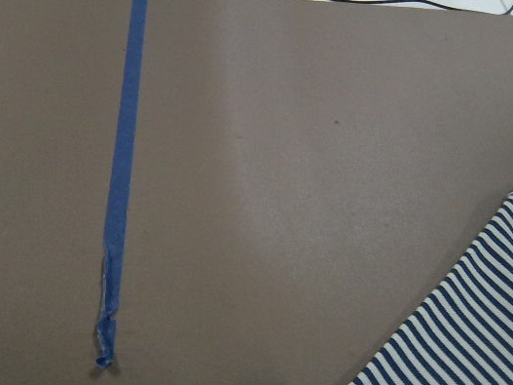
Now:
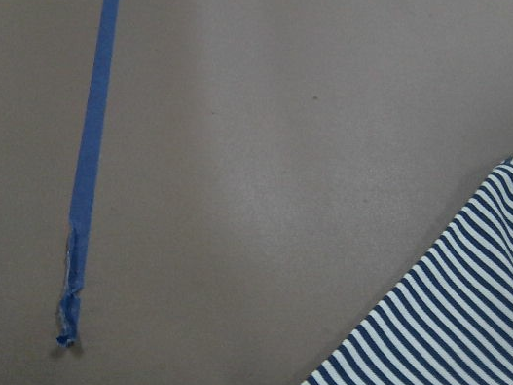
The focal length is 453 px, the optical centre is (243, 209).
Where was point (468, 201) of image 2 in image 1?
[485, 227]
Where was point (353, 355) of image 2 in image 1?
[377, 377]
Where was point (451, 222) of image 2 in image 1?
[468, 248]
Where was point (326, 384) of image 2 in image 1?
out of view
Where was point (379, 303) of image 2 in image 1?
[400, 326]
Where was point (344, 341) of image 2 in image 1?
[368, 364]
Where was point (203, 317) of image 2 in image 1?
[234, 339]
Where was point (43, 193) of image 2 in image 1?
[77, 215]
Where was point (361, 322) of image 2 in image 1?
[384, 345]
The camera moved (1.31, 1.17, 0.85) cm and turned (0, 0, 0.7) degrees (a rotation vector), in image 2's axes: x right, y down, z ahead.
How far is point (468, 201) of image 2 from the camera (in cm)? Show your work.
In image 1: (485, 227)
Lens distortion: small
With the camera's turn undone = (485, 227) rotated by (0, 0, -0.7) degrees = (485, 224)
Disparity in y = 224 - 201 = 23 px
Pixels from centre = 224 - 209 = 15 px
Depth = (focal length * move down - pixels from centre * move ahead) / disparity = (453 * 1.17 - 15 * 0.85) / 23 = (530.01 - 12.75) / 23 = 517.26 / 23 = 22.5 cm
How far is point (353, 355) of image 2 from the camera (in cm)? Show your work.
In image 1: (377, 377)
Lens distortion: small
With the camera's turn undone = (377, 377) rotated by (0, 0, -0.7) degrees = (379, 375)
Disparity in x = 379 - 353 = 26 px
Pixels from centre = 379 - 243 = 136 px
Depth = (focal length * move right - pixels from centre * move ahead) / disparity = (453 * 1.31 - 136 * 0.85) / 26 = (593.43 - 115.6) / 26 = 477.83 / 26 = 18.4 cm
